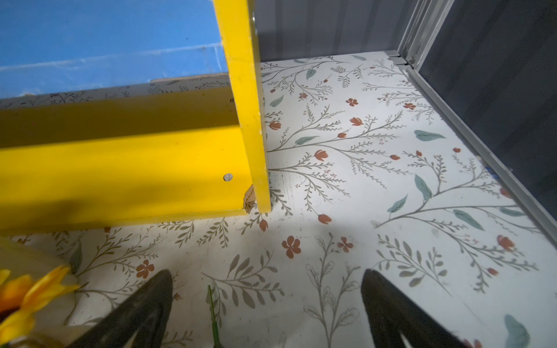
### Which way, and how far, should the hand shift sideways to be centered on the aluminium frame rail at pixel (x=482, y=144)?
Right by 0.281 m.

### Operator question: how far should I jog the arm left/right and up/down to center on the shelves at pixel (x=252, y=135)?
Left by 0.011 m; up by 0.053 m.

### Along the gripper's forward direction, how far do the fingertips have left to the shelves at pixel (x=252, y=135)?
0.050 m.

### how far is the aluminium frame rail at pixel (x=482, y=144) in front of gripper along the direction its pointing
0.187 m.

